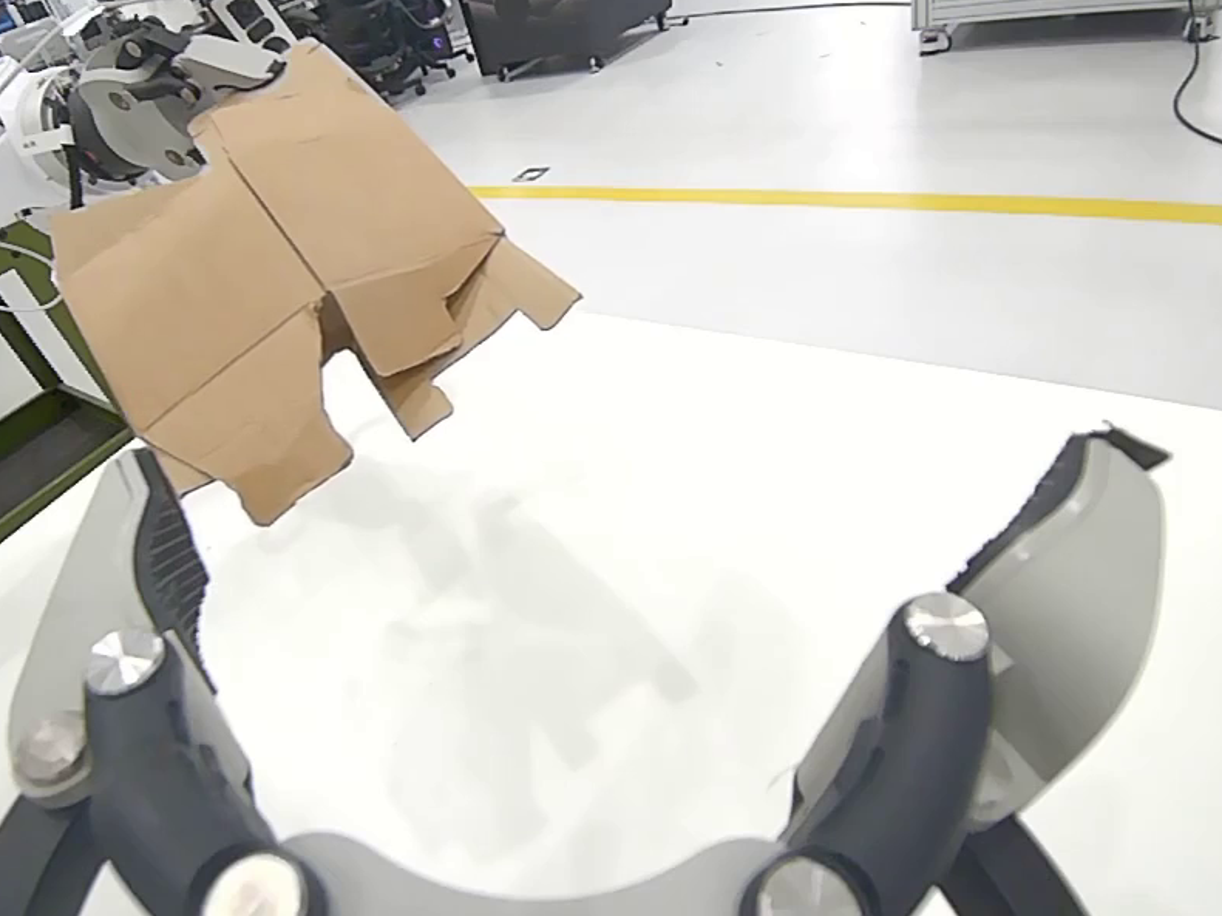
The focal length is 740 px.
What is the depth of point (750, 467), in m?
0.471
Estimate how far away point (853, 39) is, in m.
3.131
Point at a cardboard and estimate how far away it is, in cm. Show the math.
Position in the image: (323, 234)
Edge pixels: (122, 408), (450, 174)
Size in pixels = √((450 − 122)² + (408 − 174)²) = 403 px
Real size ≈ 16.1 cm
Depth = focal length × real size / size in pixels = 740 × 16.1 / 403 = 29.6 cm
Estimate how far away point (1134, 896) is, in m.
0.250
